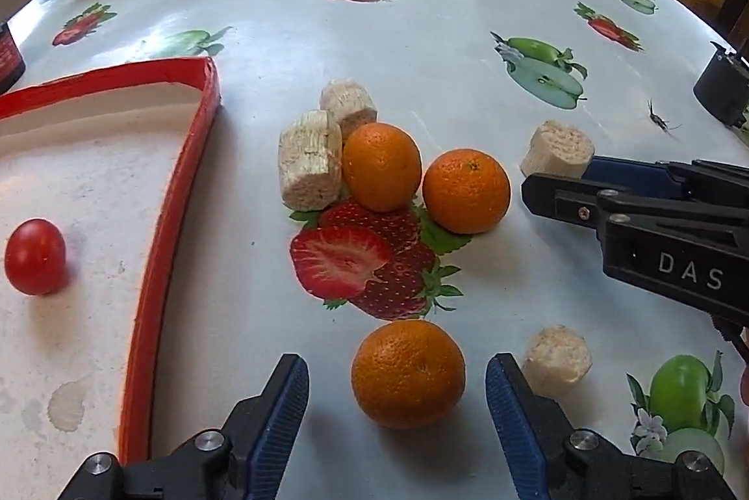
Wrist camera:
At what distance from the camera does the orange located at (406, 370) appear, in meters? The camera is 0.109 m from the orange located at (406, 370).
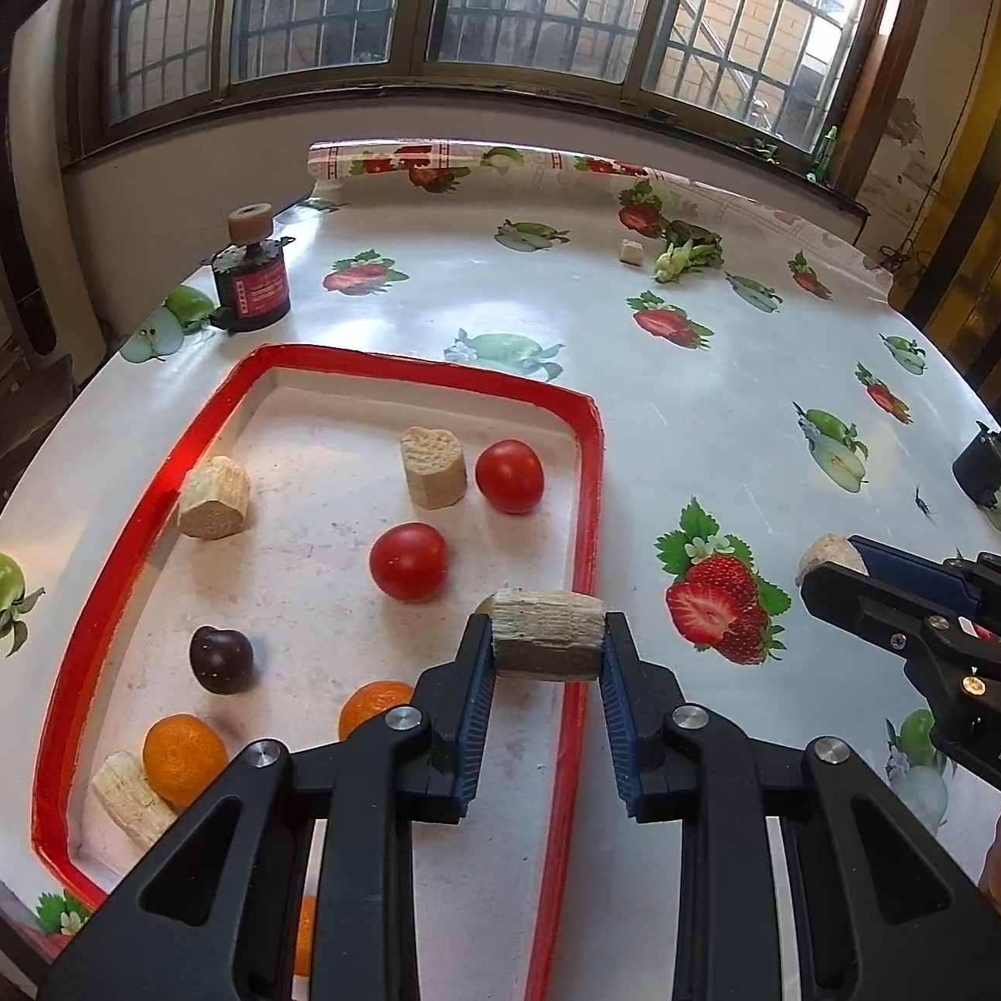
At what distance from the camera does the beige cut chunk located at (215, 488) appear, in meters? The camera is 0.171 m from the beige cut chunk located at (215, 488).
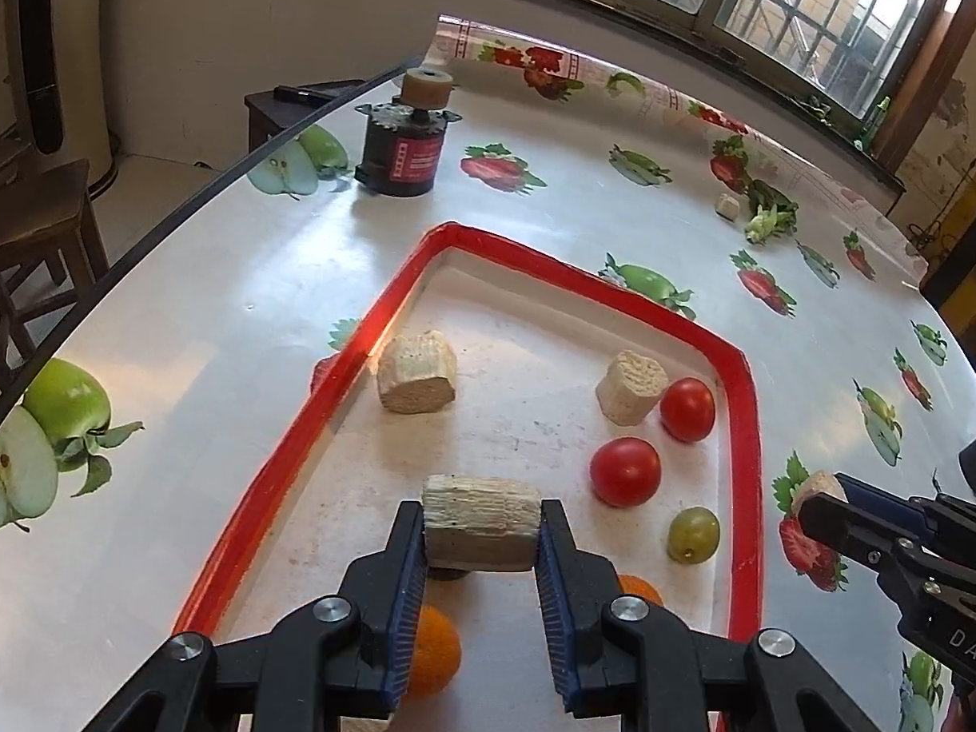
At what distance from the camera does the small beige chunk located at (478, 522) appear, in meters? The camera is 0.111 m from the small beige chunk located at (478, 522).
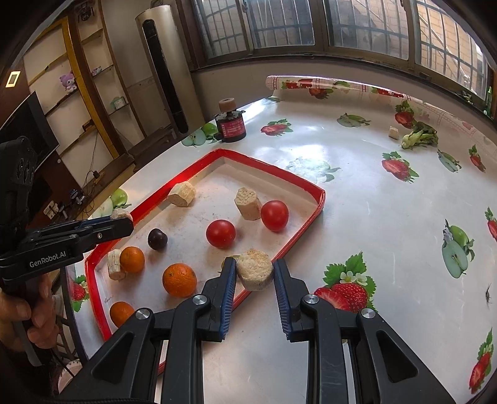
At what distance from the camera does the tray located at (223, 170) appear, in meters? The camera is 0.314 m from the tray located at (223, 170).
